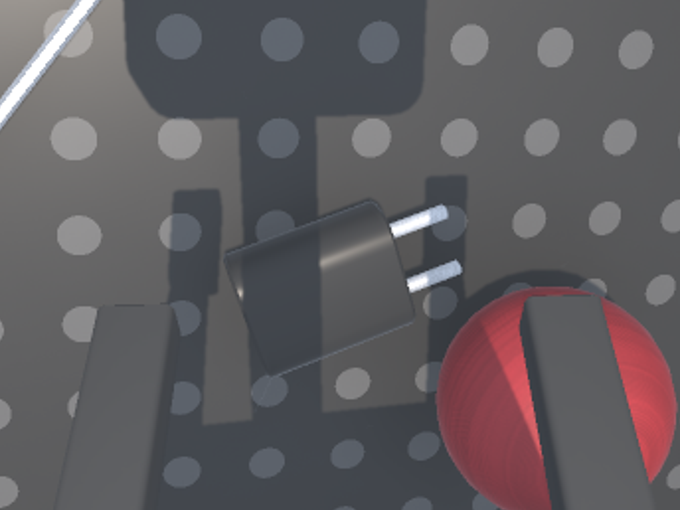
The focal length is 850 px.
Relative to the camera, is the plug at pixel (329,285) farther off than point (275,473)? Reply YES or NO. NO
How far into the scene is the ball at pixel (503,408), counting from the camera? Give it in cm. about 22.7 centimeters
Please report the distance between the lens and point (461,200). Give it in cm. about 26.1 centimeters
